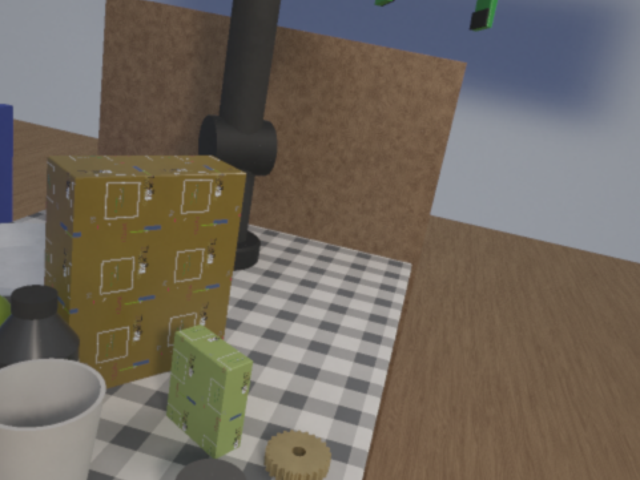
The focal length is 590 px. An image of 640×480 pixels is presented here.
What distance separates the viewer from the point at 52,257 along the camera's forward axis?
51.9 centimetres

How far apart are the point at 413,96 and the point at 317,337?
1.408ft

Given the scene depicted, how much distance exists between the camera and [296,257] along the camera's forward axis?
93.8 centimetres

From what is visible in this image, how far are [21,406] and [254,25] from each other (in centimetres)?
52.4

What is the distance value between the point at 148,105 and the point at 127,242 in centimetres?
58.0

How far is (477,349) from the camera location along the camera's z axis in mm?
2798

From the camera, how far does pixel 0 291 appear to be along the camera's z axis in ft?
2.16

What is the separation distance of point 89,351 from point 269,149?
0.39m

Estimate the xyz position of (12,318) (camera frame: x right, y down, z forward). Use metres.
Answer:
(-0.217, 0.055, 0.425)

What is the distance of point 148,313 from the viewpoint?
0.55 meters

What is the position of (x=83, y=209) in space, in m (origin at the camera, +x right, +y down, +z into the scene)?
(-0.188, -0.025, 0.474)

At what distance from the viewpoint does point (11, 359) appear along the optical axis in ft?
1.36

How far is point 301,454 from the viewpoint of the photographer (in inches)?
19.79

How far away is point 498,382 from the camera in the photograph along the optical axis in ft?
8.34

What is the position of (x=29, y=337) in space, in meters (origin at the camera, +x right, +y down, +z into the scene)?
(-0.203, 0.068, 0.420)

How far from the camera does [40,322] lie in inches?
16.73

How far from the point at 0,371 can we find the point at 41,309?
0.05 m
